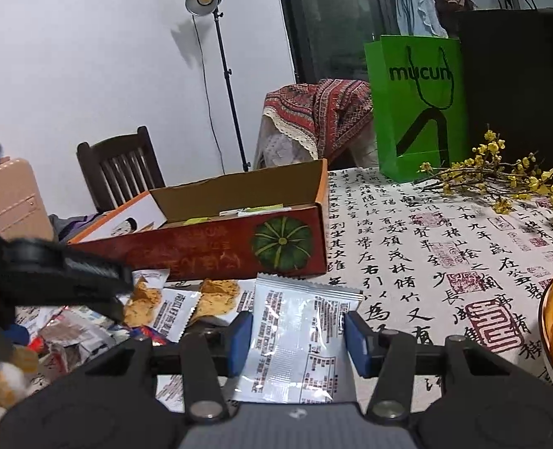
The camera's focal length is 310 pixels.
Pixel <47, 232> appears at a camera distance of 57.7 centimeters.
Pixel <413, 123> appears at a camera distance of 48.9 centimeters.
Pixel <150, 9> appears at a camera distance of 127.2 centimeters.
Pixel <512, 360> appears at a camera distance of 14.3 centimeters.
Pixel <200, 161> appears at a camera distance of 179.9 centimeters.
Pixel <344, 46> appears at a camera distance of 175.8 centimeters.
